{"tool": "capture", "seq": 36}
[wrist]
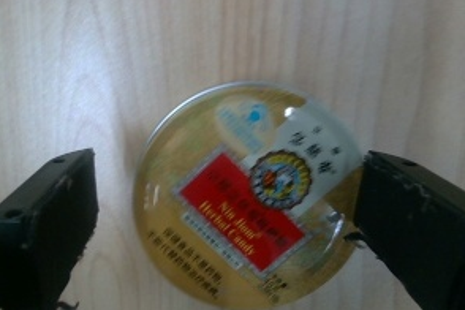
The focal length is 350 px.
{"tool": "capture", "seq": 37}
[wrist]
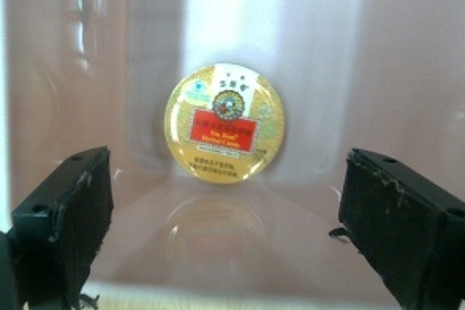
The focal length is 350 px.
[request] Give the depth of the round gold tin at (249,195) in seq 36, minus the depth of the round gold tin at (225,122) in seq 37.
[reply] -10.1 cm
